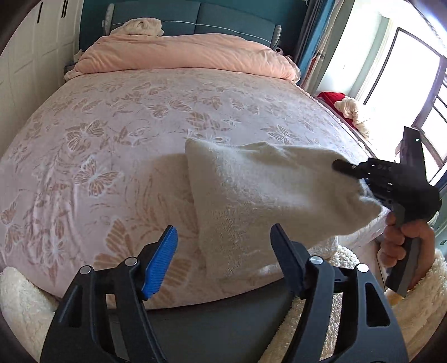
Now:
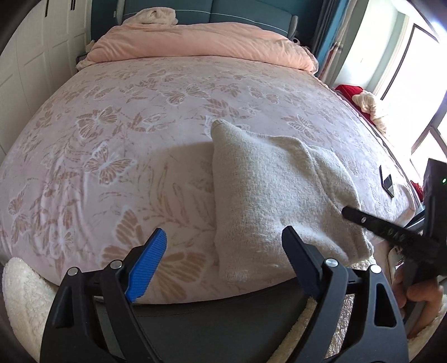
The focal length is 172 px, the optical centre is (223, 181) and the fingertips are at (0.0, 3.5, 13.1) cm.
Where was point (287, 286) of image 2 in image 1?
[271, 288]
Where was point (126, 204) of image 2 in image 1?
[115, 214]
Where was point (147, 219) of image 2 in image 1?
[134, 228]
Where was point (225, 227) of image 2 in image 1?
[206, 234]
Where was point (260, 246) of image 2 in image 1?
[242, 249]
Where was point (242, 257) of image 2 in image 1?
[227, 259]
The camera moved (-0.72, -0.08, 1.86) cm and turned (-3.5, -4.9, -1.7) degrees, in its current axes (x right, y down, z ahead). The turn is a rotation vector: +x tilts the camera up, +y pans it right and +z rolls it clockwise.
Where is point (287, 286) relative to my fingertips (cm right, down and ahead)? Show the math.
Same point in image 1: (271, 288)
Lens distortion: too large to triangulate
Depth by eye ≈ 22.9 cm
Right of the camera ≈ 10.6 cm
Down from the camera ≈ 17.3 cm
Offset = (right, down, depth) - fingertips = (10.6, 17.3, 22.9) - (0.0, 3.5, 13.1) = (10.6, 13.8, 9.8) cm
If I closed now, would that point be between the fingertips? no
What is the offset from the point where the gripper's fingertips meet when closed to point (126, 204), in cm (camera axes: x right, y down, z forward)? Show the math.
Same point in image 1: (115, 214)
Lens distortion: too large to triangulate
Depth by eye ≈ 22.9 cm
Right of the camera ≈ -14.5 cm
Down from the camera ≈ 3.5 cm
Offset = (right, down, depth) - fingertips = (-14.5, 3.5, 22.9) - (0.0, 3.5, 13.1) = (-14.5, 0.0, 9.8) cm
If I closed now, would that point be between the fingertips? no
